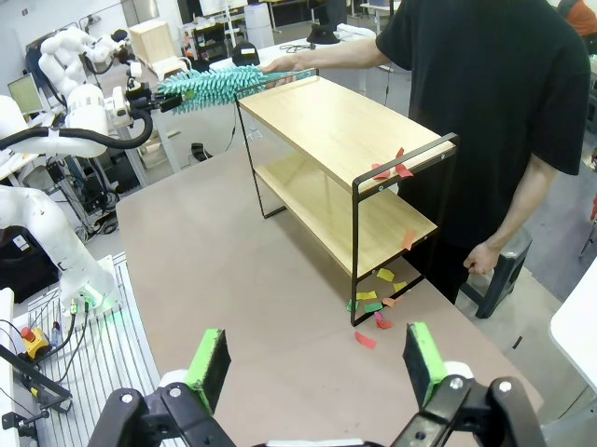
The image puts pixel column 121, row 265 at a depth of 103.1 centimetres.
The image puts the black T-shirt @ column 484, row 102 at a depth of 52.1 centimetres.
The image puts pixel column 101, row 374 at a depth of 76.3 centimetres.
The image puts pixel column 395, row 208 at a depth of 65.2 centimetres.
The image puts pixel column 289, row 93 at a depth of 66.1 centimetres.
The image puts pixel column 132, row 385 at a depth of 74.3 centimetres.
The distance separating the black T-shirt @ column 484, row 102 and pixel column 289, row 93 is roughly 39.0 centimetres.
